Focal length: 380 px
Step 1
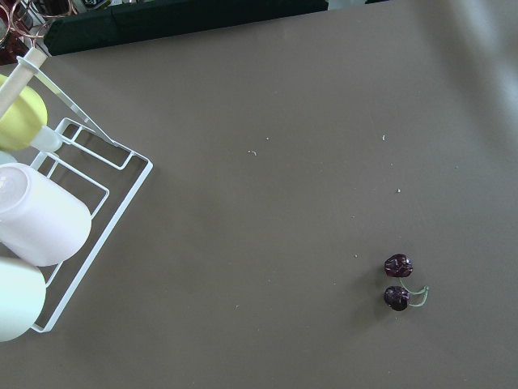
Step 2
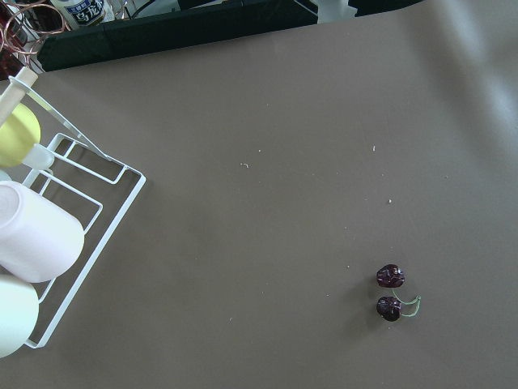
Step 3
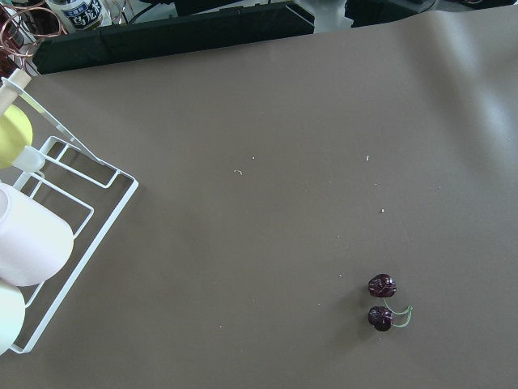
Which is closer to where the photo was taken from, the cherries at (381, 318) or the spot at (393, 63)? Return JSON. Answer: {"result": "cherries at (381, 318)"}
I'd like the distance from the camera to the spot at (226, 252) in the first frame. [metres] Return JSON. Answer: {"result_m": 0.441}
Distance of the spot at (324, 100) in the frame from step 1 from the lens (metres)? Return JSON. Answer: {"result_m": 0.492}
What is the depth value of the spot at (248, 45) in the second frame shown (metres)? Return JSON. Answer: {"result_m": 0.531}
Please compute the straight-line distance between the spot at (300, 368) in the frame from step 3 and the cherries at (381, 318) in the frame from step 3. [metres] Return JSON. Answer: {"result_m": 0.103}
